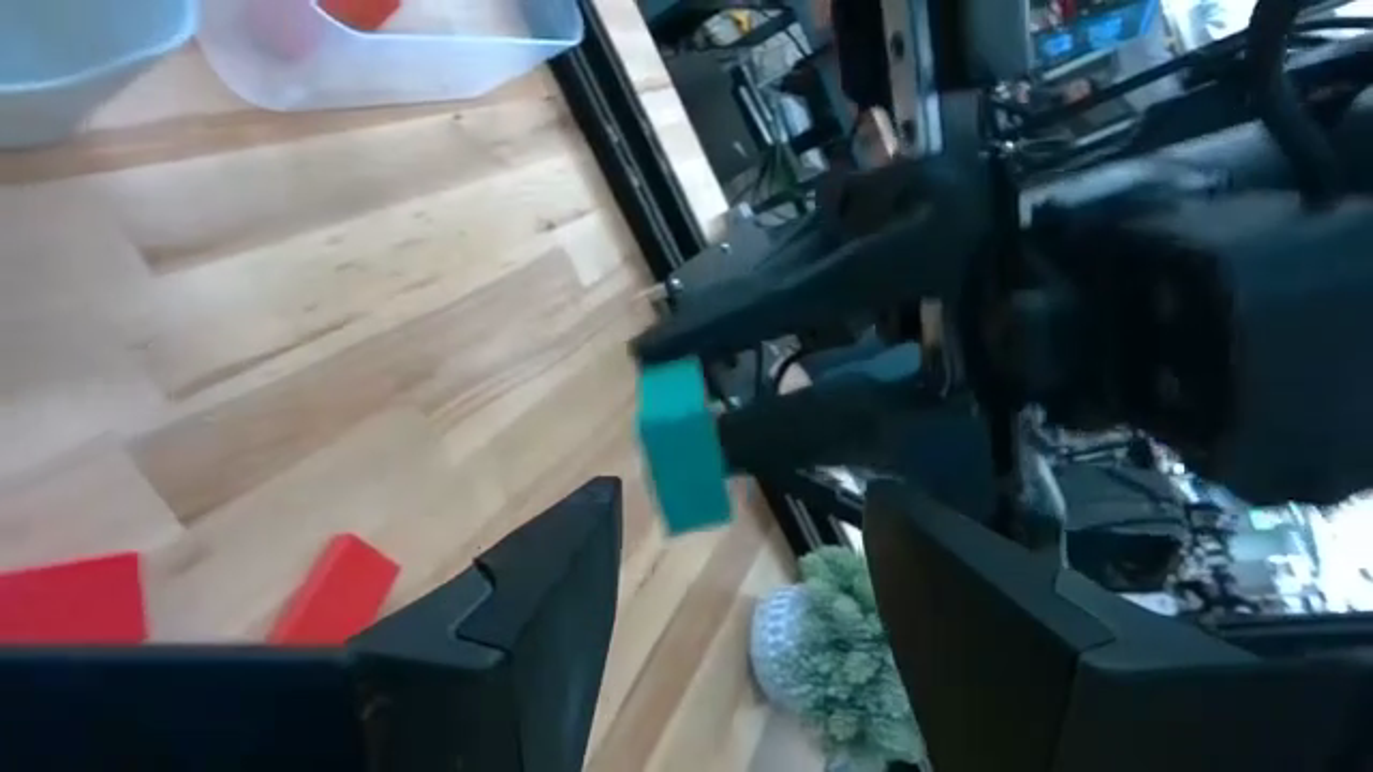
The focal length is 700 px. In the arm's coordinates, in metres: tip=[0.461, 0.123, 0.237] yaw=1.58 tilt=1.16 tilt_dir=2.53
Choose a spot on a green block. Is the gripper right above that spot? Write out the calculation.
Green block: at (678, 440)
Going straight down, the gripper lands at: (158, 652)
Error right in the image ≈ 0.009 m
Error up in the image ≈ 0.022 m
Image right, in the arm's axes = (cos(yaw), sin(yaw)) = (cos(1.58), sin(1.58)) = (-0.009, 1.000)
Image up, in the arm's axes = (-sin(yaw), cos(yaw)) = (-1.000, -0.009)
Move = error right × image right + error up × image up = 0.009 × (-0.009, 1.000) + 0.022 × (-1.000, -0.009) = (-0.022, 0.009) m
Goal = tip + move = (0.461, 0.123) + (-0.022, 0.009) = (0.439, 0.132) m
Distance to move = √((-0.022)² + 0.009²) = 0.024 m
Lined up (within 0.02 m)? 0.024 ≥ 0.02, so no
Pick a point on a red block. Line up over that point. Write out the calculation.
Red block: at (335, 601)
Going straight down, the gripper lands at: (158, 652)
Error right in the image ≈ 0.052 m
Error up in the image ≈ 0.025 m
Image right, in the arm's axes = (cos(yaw), sin(yaw)) = (cos(1.58), sin(1.58)) = (-0.009, 1.000)
Image up, in the arm's axes = (-sin(yaw), cos(yaw)) = (-1.000, -0.009)
Move = error right × image right + error up × image up = 0.052 × (-0.009, 1.000) + 0.025 × (-1.000, -0.009) = (-0.025, 0.052) m
Goal = tip + move = (0.461, 0.123) + (-0.025, 0.052) = (0.436, 0.175) m
Distance to move = √((-0.025)² + 0.052²) = 0.058 m
Lined up already (within 0.02 m)? 0.058 ≥ 0.02, so no
